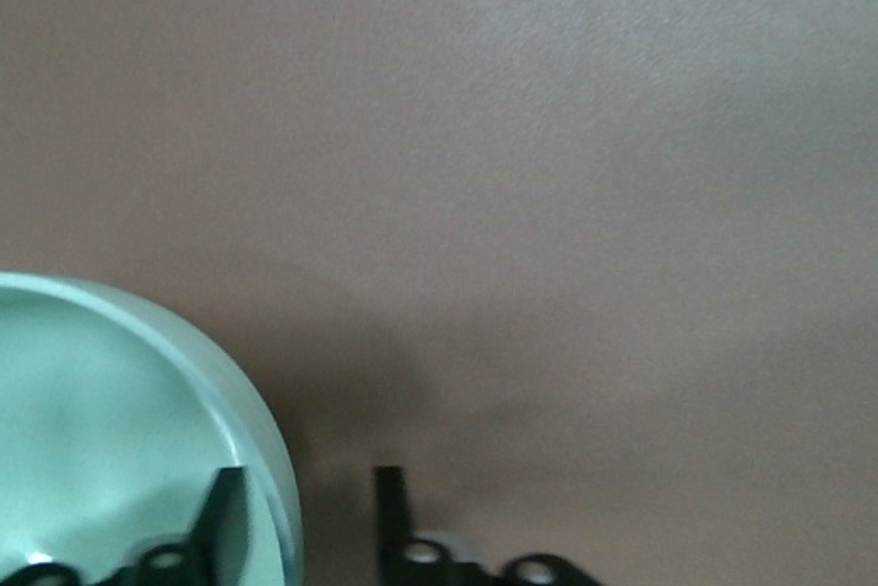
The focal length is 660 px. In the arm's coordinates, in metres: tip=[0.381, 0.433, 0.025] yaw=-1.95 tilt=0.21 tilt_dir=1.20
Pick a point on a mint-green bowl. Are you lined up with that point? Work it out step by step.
Mint-green bowl: at (5, 419)
Spot straight below the gripper: (310, 498)
Offset right in the image ≈ -0.088 m
Offset up in the image ≈ 0.015 m
Image right, in the arm's axes = (cos(yaw), sin(yaw)) = (cos(-1.95), sin(-1.95)) = (-0.370, -0.929)
Image up, in the arm's axes = (-sin(yaw), cos(yaw)) = (0.929, -0.370)
Move = offset right × image right + offset up × image up = -0.088 × (-0.370, -0.929) + 0.015 × (0.929, -0.370) = (0.046, 0.076) m
Target = tip + move = (0.381, 0.433) + (0.046, 0.076) = (0.427, 0.509) m
Length of the move = √(0.046² + 0.076²) = 0.089 m
Lined up (within 0.02 m)? 0.089 ≥ 0.02, so no
